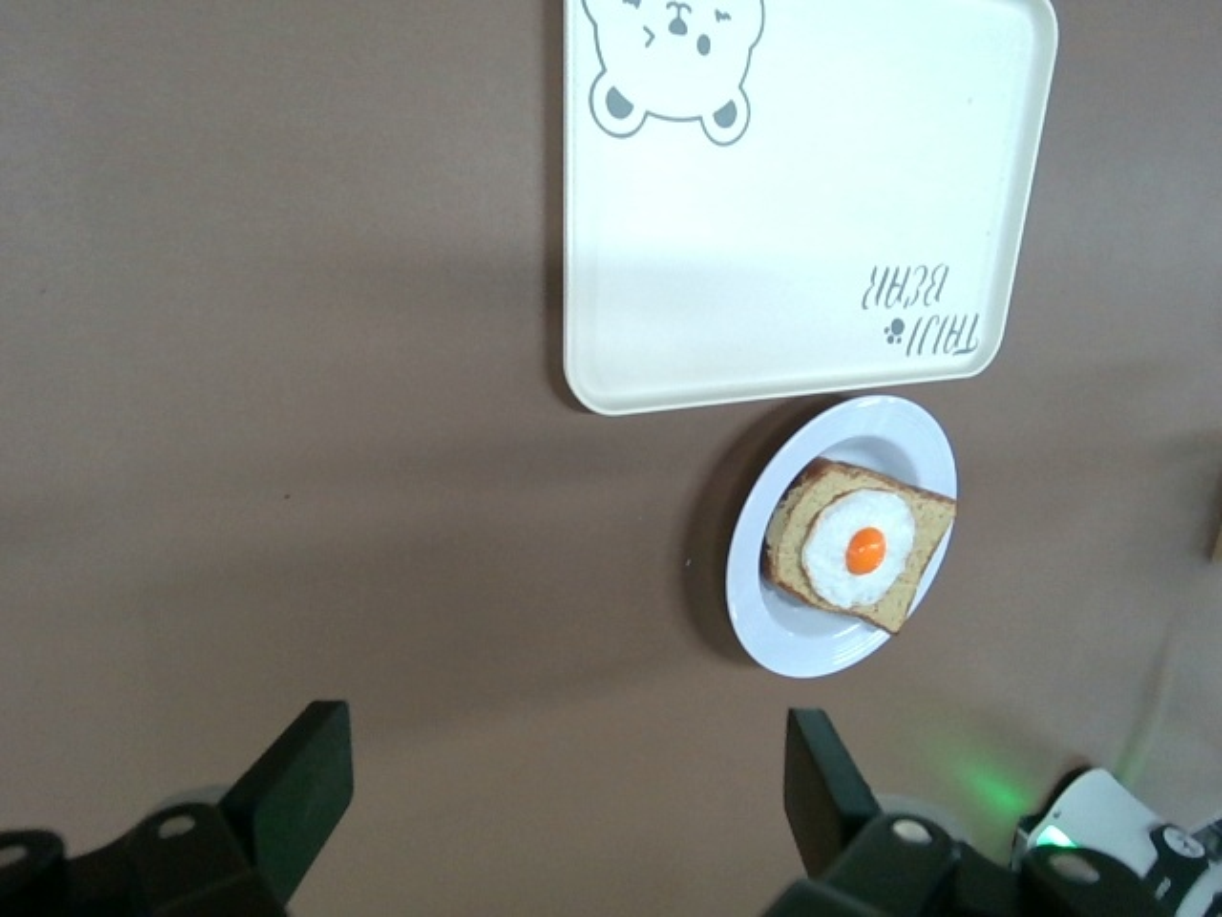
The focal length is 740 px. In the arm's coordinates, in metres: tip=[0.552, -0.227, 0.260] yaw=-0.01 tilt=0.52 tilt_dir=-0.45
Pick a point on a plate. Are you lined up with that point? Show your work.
Plate: at (799, 172)
Where the gripper would land: (363, 454)
Offset right in the picture ≈ 0.279 m
Offset up in the picture ≈ 0.145 m
Picture right, in the arm's axes = (cos(yaw), sin(yaw)) = (cos(-0.01), sin(-0.01)) = (1.000, -0.010)
Picture up, in the arm's axes = (-sin(yaw), cos(yaw)) = (0.010, 1.000)
Move = offset right · picture right + offset up · picture up = 0.279 · (1.000, -0.010) + 0.145 · (0.010, 1.000) = (0.280, 0.142) m
New position = tip + move = (0.552, -0.227) + (0.280, 0.142) = (0.832, -0.085) m
Distance to move = √(0.280² + 0.142²) = 0.314 m
Lined up (within 0.02 m)? 0.314 ≥ 0.02, so no
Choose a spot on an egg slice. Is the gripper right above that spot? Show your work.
Egg slice: at (860, 543)
Where the gripper would land: (363, 454)
Offset right in the picture ≈ 0.324 m
Offset up in the picture ≈ -0.105 m
Picture right, in the arm's axes = (cos(yaw), sin(yaw)) = (cos(-0.01), sin(-0.01)) = (1.000, -0.010)
Picture up, in the arm's axes = (-sin(yaw), cos(yaw)) = (0.010, 1.000)
Move = offset right · picture right + offset up · picture up = 0.324 · (1.000, -0.010) + (-0.105) · (0.010, 1.000) = (0.323, -0.108) m
New position = tip + move = (0.552, -0.227) + (0.323, -0.108) = (0.875, -0.335) m
Distance to move = √(0.323² + (-0.108)²) = 0.341 m
Lined up (within 0.02 m)? 0.341 ≥ 0.02, so no
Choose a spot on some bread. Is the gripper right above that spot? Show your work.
Bread: at (825, 482)
Where the gripper would land: (363, 454)
Offset right in the picture ≈ 0.303 m
Offset up in the picture ≈ -0.059 m
Picture right, in the arm's axes = (cos(yaw), sin(yaw)) = (cos(-0.01), sin(-0.01)) = (1.000, -0.010)
Picture up, in the arm's axes = (-sin(yaw), cos(yaw)) = (0.010, 1.000)
Move = offset right · picture right + offset up · picture up = 0.303 · (1.000, -0.010) + (-0.059) · (0.010, 1.000) = (0.302, -0.062) m
New position = tip + move = (0.552, -0.227) + (0.302, -0.062) = (0.854, -0.289) m
Distance to move = √(0.302² + (-0.062)²) = 0.308 m
Lined up (within 0.02 m)? 0.308 ≥ 0.02, so no
